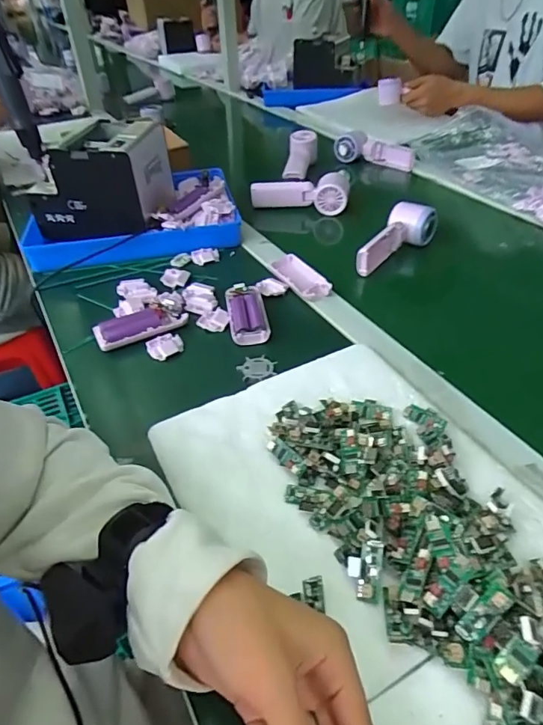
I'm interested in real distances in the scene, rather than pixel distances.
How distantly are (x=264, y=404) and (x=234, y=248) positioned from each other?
1.104 feet

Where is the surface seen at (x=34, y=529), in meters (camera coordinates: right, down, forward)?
(-0.164, 0.115, 0.327)

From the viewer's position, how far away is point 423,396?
18.14 inches

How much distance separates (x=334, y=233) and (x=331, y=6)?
1.56 m

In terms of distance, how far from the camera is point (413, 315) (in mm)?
1212

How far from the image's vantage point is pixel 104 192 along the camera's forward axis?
661 mm

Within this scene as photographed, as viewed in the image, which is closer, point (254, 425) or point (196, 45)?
point (254, 425)

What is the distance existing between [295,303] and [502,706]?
17.59 inches

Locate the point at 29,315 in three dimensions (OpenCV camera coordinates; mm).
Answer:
(-502, -98, 982)

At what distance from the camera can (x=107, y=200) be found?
2.202 ft

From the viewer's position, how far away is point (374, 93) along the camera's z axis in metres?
1.18

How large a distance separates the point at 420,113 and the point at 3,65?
89.5 centimetres

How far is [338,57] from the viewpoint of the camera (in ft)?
4.07

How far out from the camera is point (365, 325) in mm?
562

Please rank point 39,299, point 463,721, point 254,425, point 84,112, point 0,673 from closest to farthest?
1. point 463,721
2. point 0,673
3. point 254,425
4. point 39,299
5. point 84,112

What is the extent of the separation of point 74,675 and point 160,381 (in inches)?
10.32

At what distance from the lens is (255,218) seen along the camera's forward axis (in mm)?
838

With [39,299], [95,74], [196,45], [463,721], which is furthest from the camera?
[196,45]

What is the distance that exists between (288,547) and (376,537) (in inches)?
2.60

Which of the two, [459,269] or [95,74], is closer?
[459,269]

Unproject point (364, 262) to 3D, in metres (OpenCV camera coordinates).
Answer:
(0.126, -0.135, 0.638)

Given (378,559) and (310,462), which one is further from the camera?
(310,462)

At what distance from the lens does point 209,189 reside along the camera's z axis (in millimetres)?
727
